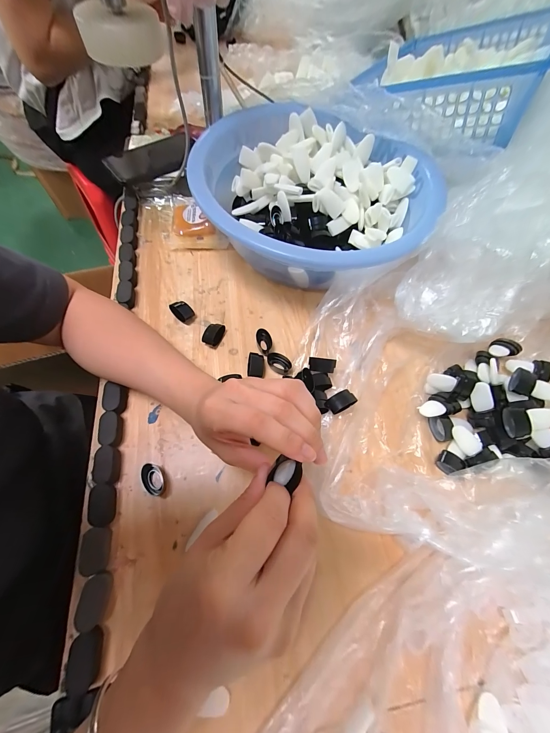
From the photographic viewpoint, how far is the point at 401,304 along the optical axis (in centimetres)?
33.9

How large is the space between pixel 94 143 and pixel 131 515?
88.2 centimetres

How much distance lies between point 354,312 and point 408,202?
20.7 centimetres

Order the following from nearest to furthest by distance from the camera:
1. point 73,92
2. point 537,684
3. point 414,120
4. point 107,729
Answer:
point 107,729
point 537,684
point 414,120
point 73,92

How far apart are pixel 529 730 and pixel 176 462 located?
1.197ft

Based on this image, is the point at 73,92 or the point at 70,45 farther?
the point at 73,92

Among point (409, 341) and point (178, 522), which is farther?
point (409, 341)

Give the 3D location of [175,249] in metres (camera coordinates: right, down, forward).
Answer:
(-0.158, -0.187, 0.437)

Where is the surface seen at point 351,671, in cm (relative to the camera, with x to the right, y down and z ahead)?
(6.3, 25.2, 22.7)

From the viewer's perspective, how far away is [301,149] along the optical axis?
0.44m

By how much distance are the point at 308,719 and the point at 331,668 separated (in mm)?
37

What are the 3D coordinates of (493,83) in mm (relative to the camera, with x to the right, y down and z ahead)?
(290, -375, 364)

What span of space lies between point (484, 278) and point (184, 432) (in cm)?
40.3

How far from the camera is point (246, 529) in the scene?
0.450ft

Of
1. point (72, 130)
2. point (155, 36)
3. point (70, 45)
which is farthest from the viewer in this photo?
point (72, 130)

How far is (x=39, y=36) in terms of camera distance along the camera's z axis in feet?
1.61

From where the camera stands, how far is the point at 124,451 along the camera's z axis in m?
0.30

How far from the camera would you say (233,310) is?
0.40 m

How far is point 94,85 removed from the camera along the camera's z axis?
24.71 inches

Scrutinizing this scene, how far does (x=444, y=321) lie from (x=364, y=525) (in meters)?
0.24

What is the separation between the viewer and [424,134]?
438 mm

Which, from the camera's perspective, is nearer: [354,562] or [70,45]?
[354,562]

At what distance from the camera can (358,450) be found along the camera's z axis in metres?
0.31
